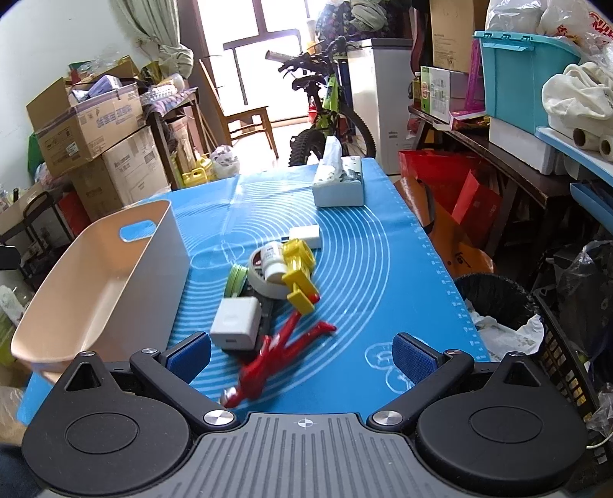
Input: the depth at the tissue box at column 339, row 184?
A. 994 millimetres
B. 2019 millimetres
C. 489 millimetres
Output: C. 489 millimetres
Input: How far off is the bicycle at column 330, row 115 from whoever took this picture?
A. 488 millimetres
B. 1055 millimetres
Output: B. 1055 millimetres
Input: Identify the one closer to the camera: the black waste bin at column 494, row 303 or the surface at column 386, row 161.
A. the black waste bin at column 494, row 303
B. the surface at column 386, row 161
Output: A. the black waste bin at column 494, row 303
Input: Would you say the green-lidded tin at column 236, row 280 or the white charger cube at column 236, row 322 is farther from the camera?
A. the white charger cube
B. the green-lidded tin
Output: B. the green-lidded tin
Input: Which one is closer up, the surface at column 459, row 296 or the surface at column 178, row 246?
A. the surface at column 459, row 296
B. the surface at column 178, row 246
Output: A. the surface at column 459, row 296
Input: nearer the camera? the small white bottle at column 270, row 261 or the surface at column 175, row 45
A. the surface at column 175, row 45
B. the small white bottle at column 270, row 261
Output: B. the small white bottle at column 270, row 261
Input: From the camera's point of view, is the yellow toy at column 297, row 272 more than 700 millimetres away?
A. No
B. Yes
Output: A. No
Input: How far into the scene is the white round tin at column 264, row 284, counting from the camera?
A. 81 millimetres
B. 334 millimetres
C. 164 millimetres
Output: B. 334 millimetres
